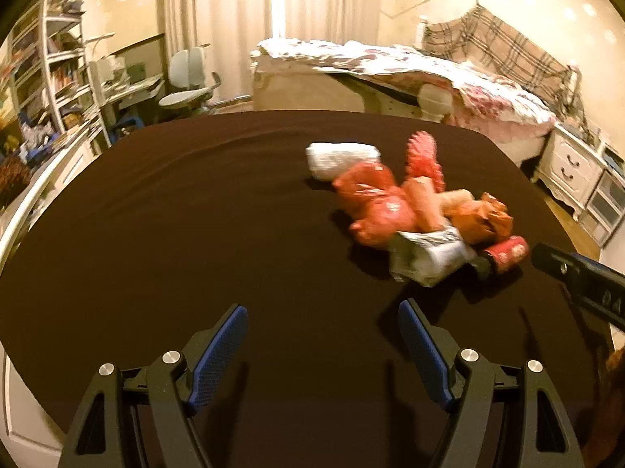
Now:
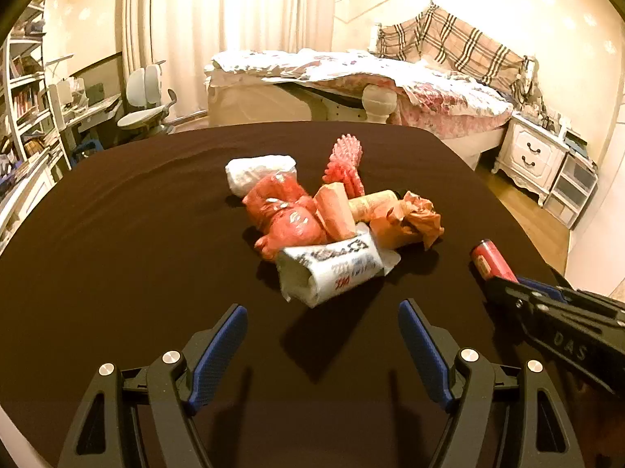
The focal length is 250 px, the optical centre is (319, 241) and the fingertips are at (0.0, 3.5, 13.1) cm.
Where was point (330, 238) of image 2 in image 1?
[419, 229]
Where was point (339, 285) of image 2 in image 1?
[446, 270]
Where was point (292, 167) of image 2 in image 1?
[377, 156]
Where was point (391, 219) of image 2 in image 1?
[477, 216]
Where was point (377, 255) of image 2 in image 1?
[464, 248]
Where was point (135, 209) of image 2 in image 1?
[201, 183]
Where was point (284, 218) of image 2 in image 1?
[382, 205]
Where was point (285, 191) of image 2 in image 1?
[380, 179]
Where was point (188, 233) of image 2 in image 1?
[270, 210]
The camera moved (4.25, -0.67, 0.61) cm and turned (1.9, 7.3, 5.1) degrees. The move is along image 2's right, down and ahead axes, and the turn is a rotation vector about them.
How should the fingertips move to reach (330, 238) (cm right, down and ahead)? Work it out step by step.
In image 1: (419, 229)
Lens distortion: too large to triangulate
Depth by eye ~ 17.4 cm
Right of the camera = (x - centre x) * depth / focal length = (330 - 319) * 17.4 / 250 = 0.8 cm
Down from the camera = (y - centre y) * depth / focal length = (238 - 241) * 17.4 / 250 = -0.2 cm
From the fingertips = (right, down, depth) - fingertips = (0.8, -0.2, 17.4) - (0.0, 3.5, 13.1) = (0.8, -3.7, 4.3) cm
Between the fingers? no
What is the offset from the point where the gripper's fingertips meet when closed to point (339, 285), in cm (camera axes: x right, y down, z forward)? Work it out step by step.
In image 1: (446, 270)
Lens distortion: too large to triangulate
Depth by eye ~ 12.0 cm
Right of the camera = (x - centre x) * depth / focal length = (339 - 319) * 12.0 / 250 = 1.0 cm
Down from the camera = (y - centre y) * depth / focal length = (285 - 241) * 12.0 / 250 = 2.1 cm
From the fingertips = (right, down, depth) - fingertips = (1.0, 2.1, 12.0) - (0.0, 3.5, 13.1) = (1.0, -1.4, -1.1) cm
Between the fingers? maybe
